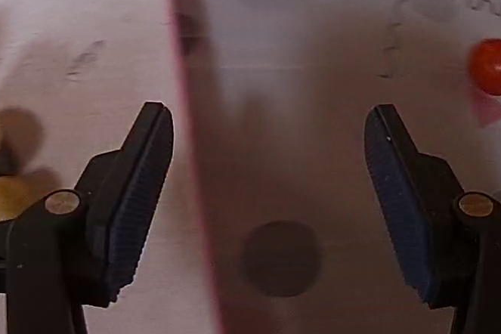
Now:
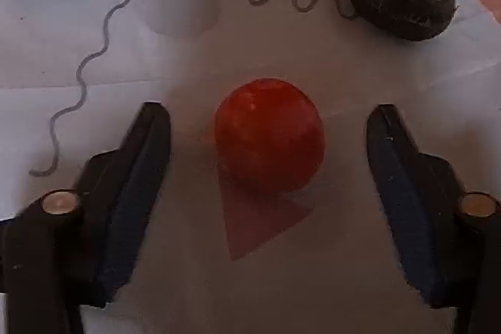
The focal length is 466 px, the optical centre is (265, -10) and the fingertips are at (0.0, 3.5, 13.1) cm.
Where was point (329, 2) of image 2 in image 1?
out of view
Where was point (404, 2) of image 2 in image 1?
out of view
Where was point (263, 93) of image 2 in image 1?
[497, 44]
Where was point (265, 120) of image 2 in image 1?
[498, 57]
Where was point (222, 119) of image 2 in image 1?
[471, 59]
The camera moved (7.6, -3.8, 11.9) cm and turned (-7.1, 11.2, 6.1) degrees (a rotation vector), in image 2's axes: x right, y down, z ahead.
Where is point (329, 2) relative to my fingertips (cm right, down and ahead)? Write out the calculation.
Same point in image 1: out of view, so can't triangulate
Estimated depth ≈ 17.1 cm
Right of the camera = (x - centre x) × depth / focal length = (329 - 265) × 17.1 / 466 = 2.3 cm
Down from the camera = (y - centre y) × depth / focal length = (2 - (-10)) × 17.1 / 466 = 0.4 cm
Offset = (right, down, depth) - fingertips = (2.3, 0.4, 17.1) - (0.0, 3.5, 13.1) = (2.3, -3.1, 4.0) cm
Between the fingers? no
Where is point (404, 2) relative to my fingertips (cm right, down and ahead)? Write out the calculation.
Same point in image 1: out of view, so can't triangulate
Estimated depth ≈ 15.4 cm
Right of the camera = (x - centre x) × depth / focal length = (404 - 265) × 15.4 / 466 = 4.6 cm
Down from the camera = (y - centre y) × depth / focal length = (2 - (-10)) × 15.4 / 466 = 0.4 cm
Offset = (right, down, depth) - fingertips = (4.6, 0.4, 15.4) - (0.0, 3.5, 13.1) = (4.6, -3.1, 2.3) cm
Between the fingers? no
